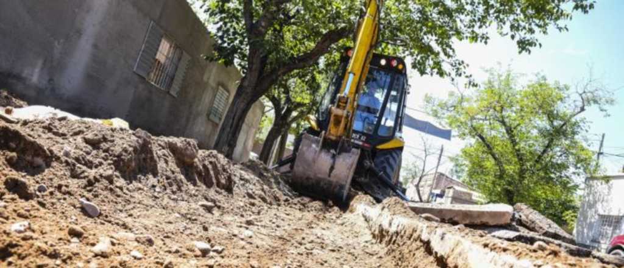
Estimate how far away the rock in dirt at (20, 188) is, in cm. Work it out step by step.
Endpoints: (5, 179), (33, 196)
Actual span ≈ 20.6 cm
Apparent span = √((33 - 5)² + (196 - 179)²) = 33 px
Focal length ≈ 460 px
Depth = focal length × actual span / apparent span = 460 × 20.6 / 33 = 287.2 cm
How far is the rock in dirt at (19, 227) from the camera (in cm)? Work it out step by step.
Endpoints: (9, 228), (29, 225)
Actual span ≈ 10.5 cm
Apparent span = √((29 - 9)² + (228 - 225)²) = 20 px
Depth = focal length × actual span / apparent span = 460 × 10.5 / 20 = 241.5 cm
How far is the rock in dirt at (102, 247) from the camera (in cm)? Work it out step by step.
Endpoints: (90, 249), (111, 249)
Actual span ≈ 11.3 cm
Apparent span = 111 - 90 = 21 px
Depth = focal length × actual span / apparent span = 460 × 11.3 / 21 = 247.5 cm
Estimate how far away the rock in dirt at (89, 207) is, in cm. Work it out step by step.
Endpoints: (79, 199), (100, 214)
Actual span ≈ 17.5 cm
Apparent span = √((100 - 79)² + (214 - 199)²) = 26 px
Depth = focal length × actual span / apparent span = 460 × 17.5 / 26 = 309.6 cm
